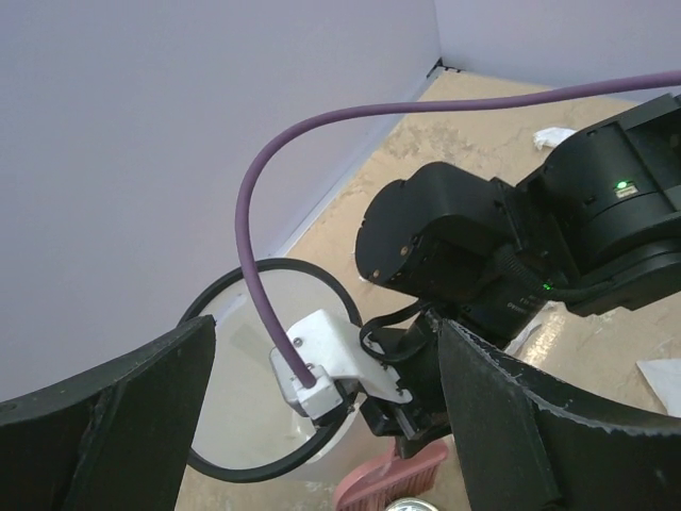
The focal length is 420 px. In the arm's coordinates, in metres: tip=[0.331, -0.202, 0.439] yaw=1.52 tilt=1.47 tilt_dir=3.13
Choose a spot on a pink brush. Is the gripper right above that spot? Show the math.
Pink brush: at (388, 478)
Spot straight below the gripper: (405, 419)
Gap right in the picture ≈ -0.051 m
Gap up in the picture ≈ -0.011 m
Picture right, in the arm's axes = (cos(yaw), sin(yaw)) = (cos(1.52), sin(1.52)) = (0.051, 0.999)
Picture up, in the arm's axes = (-sin(yaw), cos(yaw)) = (-0.999, 0.051)
Move = gap right · picture right + gap up · picture up = -0.051 · (0.051, 0.999) + (-0.011) · (-0.999, 0.051) = (0.008, -0.052) m
New position = tip + move = (0.331, -0.202) + (0.008, -0.052) = (0.339, -0.254) m
Length of the move = √(0.008² + (-0.052)²) = 0.053 m
Lined up (within 0.02 m)? 0.053 ≥ 0.02, so no
